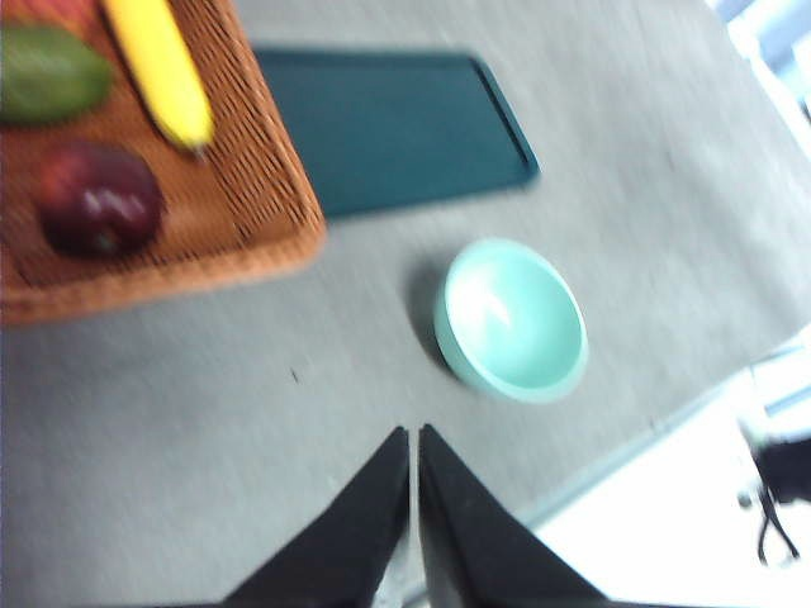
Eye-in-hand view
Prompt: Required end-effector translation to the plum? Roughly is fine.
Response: Left 7 in, up 1 in, forward 8 in.

